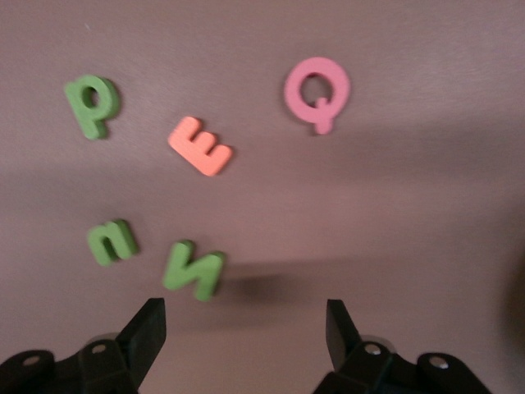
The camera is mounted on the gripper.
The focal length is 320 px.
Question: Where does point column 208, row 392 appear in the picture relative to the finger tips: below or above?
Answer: Below

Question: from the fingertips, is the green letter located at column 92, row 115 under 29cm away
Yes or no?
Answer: Yes

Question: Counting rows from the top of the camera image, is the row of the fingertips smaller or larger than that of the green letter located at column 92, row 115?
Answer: Larger

